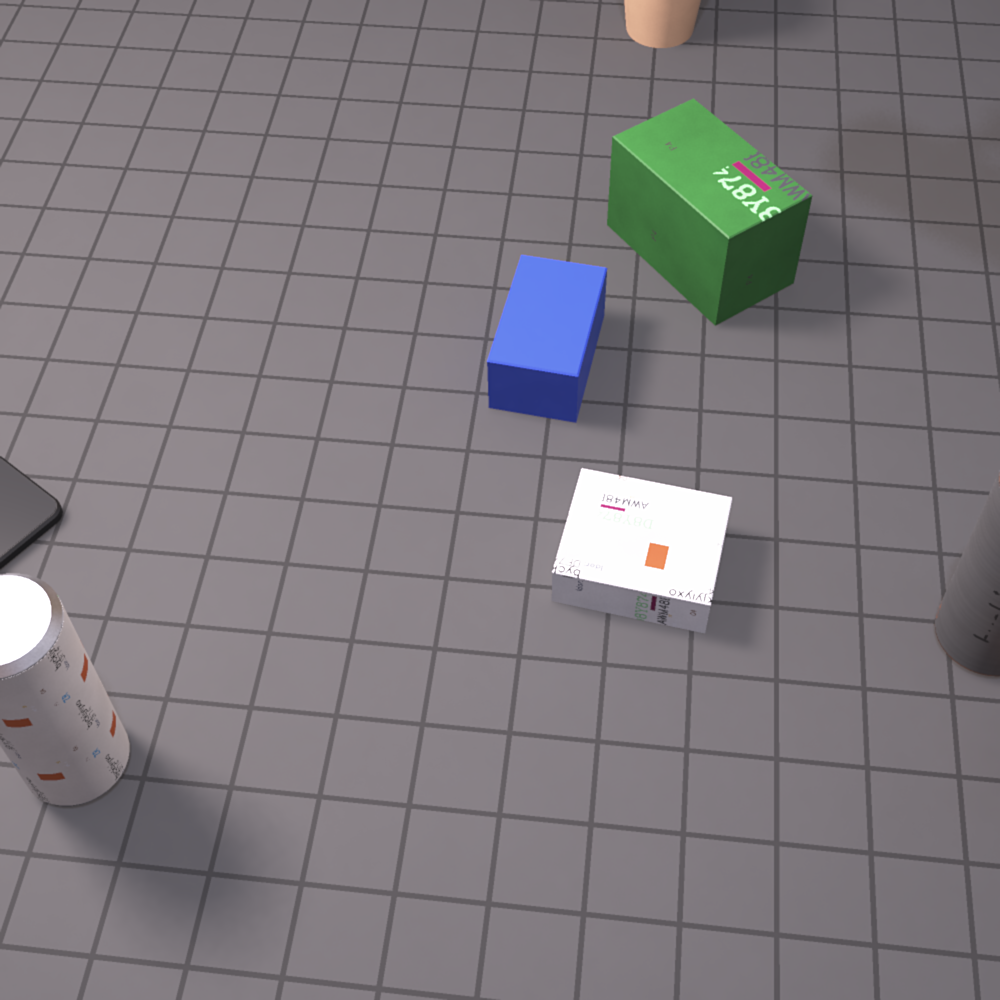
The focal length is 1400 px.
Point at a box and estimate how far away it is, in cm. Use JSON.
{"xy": [706, 210], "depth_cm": 82.7}
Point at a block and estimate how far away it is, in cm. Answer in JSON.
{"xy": [547, 338], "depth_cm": 81.1}
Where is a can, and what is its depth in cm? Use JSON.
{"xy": [53, 700], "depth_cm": 61.2}
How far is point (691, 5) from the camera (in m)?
1.016
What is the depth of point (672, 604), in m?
0.727
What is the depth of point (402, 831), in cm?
67.8
